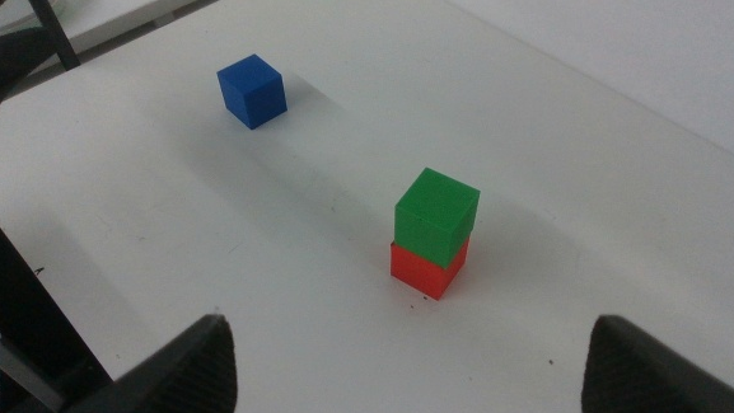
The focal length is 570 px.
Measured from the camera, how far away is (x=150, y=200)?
1.871 ft

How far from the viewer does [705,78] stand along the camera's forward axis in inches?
23.39

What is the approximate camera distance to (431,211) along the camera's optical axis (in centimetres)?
43.8

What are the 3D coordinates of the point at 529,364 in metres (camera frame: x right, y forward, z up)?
(0.133, 0.470, -0.129)

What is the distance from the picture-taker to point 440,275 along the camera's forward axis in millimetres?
475

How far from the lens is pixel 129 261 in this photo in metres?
0.525

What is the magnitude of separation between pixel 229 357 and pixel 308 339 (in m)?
0.373

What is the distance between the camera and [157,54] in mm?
721

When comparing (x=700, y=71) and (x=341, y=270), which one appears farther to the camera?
(x=700, y=71)

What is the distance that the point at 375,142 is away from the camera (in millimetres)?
632

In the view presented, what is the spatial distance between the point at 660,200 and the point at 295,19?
50.5 cm

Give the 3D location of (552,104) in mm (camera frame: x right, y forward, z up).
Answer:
(220, 681, 120)

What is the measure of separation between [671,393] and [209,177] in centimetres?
54.9

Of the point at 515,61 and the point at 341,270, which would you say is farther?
the point at 515,61

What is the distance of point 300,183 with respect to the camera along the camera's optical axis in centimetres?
58.8

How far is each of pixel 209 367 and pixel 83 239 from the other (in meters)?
0.495

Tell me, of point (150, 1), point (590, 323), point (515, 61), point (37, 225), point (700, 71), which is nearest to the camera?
point (590, 323)

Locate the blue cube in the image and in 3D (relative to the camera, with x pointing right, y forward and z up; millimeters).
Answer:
(251, 90), at (-121, 603, 121)
